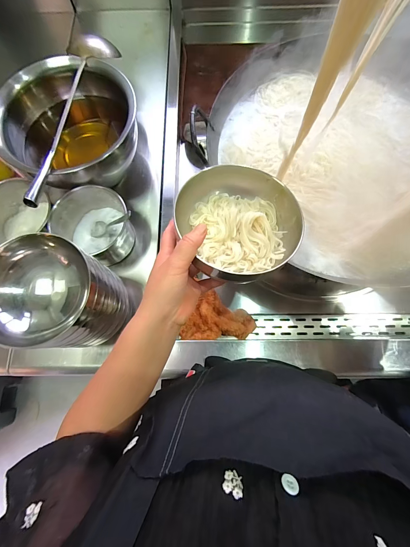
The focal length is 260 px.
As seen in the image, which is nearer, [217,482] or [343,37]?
[217,482]

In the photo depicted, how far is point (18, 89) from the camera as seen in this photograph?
0.49 metres

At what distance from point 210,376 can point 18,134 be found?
0.62 meters

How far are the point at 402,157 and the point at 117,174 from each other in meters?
0.58

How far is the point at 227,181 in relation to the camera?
0.34 meters

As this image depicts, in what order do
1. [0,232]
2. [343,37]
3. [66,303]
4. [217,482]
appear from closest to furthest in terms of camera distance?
1. [217,482]
2. [343,37]
3. [66,303]
4. [0,232]

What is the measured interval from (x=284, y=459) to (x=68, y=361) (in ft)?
1.61

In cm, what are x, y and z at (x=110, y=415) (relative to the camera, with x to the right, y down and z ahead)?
(-10.2, 15.2, 27.7)

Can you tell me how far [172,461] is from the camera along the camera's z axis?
0.20 meters

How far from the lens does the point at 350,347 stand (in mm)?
777

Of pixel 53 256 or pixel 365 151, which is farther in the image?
pixel 365 151

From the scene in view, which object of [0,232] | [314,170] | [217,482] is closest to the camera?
[217,482]

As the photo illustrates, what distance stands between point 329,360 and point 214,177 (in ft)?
2.39

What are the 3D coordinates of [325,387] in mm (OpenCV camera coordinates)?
(138, 130, 298)

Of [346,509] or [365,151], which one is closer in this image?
[346,509]

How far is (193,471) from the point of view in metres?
0.19

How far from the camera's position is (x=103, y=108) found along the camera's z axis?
0.56m

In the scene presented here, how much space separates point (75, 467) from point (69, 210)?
473 millimetres

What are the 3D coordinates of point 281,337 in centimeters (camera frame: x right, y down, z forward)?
(17.7, 14.8, 59.8)

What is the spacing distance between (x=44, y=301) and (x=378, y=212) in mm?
557

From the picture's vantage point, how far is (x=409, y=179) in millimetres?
468

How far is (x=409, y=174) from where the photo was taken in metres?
0.47

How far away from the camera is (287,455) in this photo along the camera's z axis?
19.1cm
